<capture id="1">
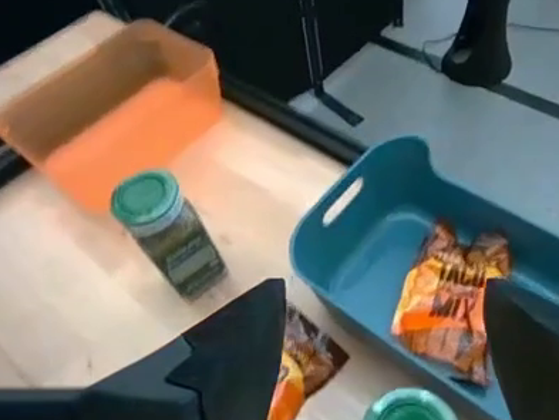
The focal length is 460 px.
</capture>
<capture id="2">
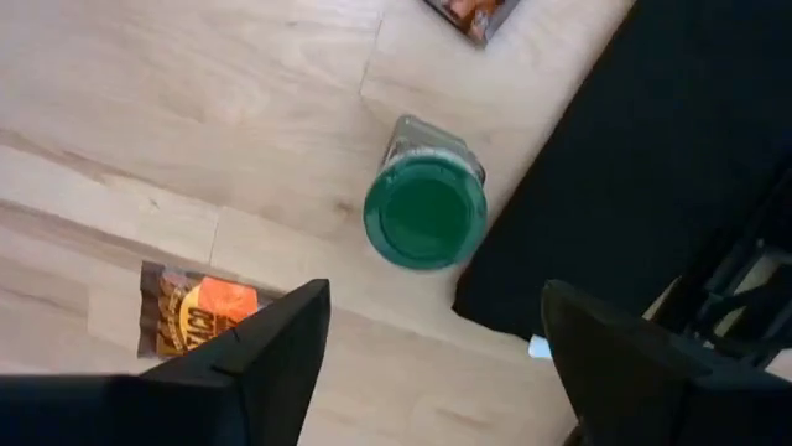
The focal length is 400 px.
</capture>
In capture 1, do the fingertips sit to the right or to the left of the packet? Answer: Left.
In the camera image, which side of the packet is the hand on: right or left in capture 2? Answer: Right.
